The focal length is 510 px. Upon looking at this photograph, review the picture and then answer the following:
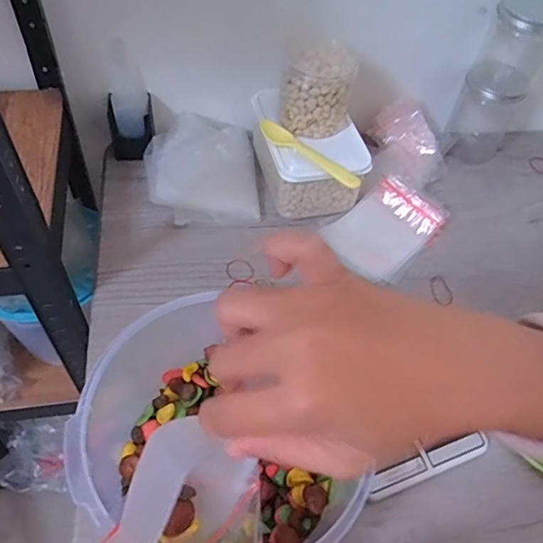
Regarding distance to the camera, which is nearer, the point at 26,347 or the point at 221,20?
the point at 221,20

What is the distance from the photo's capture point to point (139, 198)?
0.719 meters

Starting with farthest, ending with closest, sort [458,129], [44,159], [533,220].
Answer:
[458,129]
[533,220]
[44,159]

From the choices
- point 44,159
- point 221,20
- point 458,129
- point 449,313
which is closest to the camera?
point 449,313

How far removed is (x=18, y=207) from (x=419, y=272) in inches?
19.45

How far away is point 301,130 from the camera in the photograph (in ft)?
2.271

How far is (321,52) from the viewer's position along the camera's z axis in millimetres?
655

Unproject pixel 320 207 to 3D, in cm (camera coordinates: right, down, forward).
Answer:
(6.8, -9.0, 71.9)

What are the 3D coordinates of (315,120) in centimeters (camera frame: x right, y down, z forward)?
(5.9, -20.0, 67.7)

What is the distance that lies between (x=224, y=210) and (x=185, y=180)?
0.235 feet

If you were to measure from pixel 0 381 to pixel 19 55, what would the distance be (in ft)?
1.595

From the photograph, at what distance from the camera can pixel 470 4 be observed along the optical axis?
28.05 inches

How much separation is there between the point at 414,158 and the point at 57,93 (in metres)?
0.526

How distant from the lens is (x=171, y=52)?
2.378ft

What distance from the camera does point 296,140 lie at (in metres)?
0.683

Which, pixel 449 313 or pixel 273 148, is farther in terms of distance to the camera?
pixel 273 148

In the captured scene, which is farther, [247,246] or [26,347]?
[26,347]

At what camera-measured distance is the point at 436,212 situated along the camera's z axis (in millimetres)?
707

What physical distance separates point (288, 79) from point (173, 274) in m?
0.292

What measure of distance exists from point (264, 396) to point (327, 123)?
555mm

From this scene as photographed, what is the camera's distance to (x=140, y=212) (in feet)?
2.310

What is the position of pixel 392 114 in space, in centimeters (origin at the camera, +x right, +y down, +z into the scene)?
(18.9, -24.5, 79.8)

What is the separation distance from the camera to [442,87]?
0.833 meters
